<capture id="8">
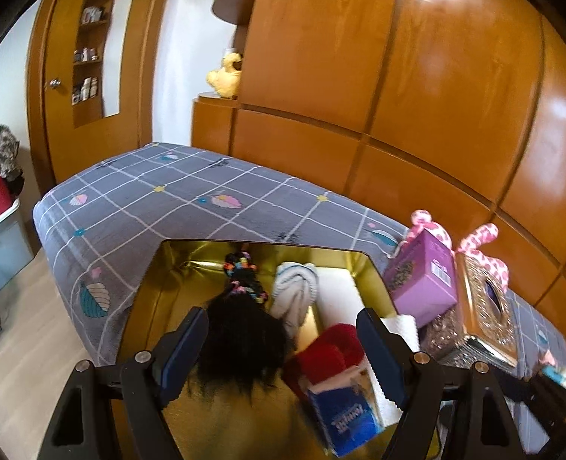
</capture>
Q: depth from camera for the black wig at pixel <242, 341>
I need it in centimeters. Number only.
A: 17.3
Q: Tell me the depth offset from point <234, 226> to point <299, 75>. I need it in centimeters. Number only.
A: 10.7
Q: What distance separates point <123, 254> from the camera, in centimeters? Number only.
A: 28.7
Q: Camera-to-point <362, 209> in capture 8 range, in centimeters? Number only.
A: 51.7
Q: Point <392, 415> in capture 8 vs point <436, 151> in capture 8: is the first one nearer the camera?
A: yes
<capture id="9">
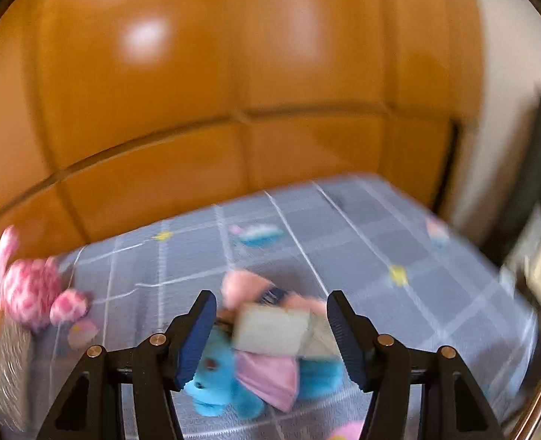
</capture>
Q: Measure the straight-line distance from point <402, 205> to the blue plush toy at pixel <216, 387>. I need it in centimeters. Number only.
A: 44.5
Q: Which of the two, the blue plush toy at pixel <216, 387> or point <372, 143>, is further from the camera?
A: point <372, 143>
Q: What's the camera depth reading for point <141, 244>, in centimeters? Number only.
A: 36.4
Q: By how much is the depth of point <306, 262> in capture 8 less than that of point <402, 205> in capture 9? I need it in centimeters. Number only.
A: 10.7
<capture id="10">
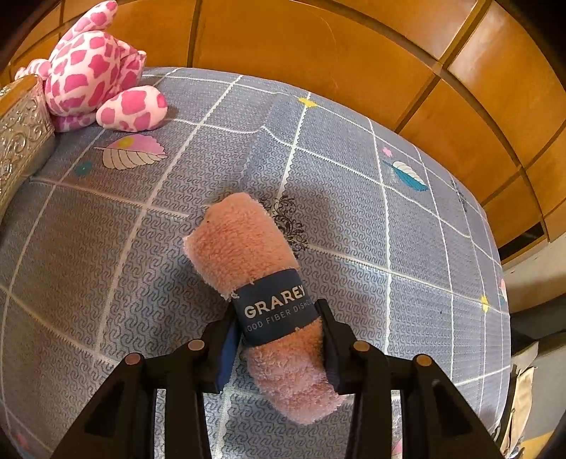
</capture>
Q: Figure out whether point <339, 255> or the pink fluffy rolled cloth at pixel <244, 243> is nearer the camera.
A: pink fluffy rolled cloth at pixel <244, 243>
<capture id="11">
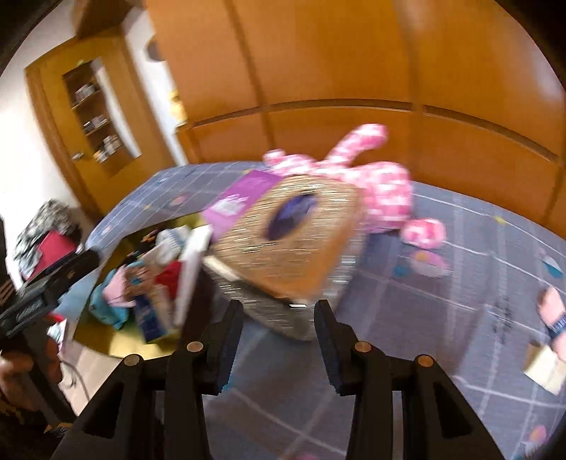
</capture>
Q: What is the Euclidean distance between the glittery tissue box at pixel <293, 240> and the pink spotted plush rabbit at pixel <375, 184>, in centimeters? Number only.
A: 13.0
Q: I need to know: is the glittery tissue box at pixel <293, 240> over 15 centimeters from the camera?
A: yes
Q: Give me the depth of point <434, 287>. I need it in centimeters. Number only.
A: 22.6
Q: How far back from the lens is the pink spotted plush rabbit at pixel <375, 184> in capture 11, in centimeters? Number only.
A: 23.3
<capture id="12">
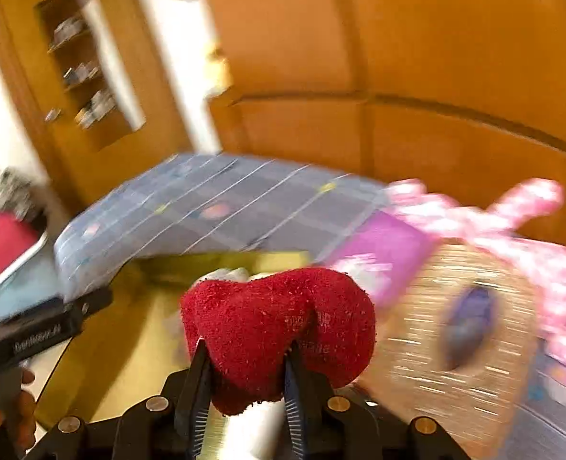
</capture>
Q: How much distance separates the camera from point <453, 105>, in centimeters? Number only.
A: 37.1
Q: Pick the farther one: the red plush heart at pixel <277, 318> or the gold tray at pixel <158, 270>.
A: gold tray
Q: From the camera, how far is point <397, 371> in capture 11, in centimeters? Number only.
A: 6.4
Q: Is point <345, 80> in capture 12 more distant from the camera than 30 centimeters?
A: yes
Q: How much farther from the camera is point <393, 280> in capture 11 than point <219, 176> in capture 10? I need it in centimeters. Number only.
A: 9.6
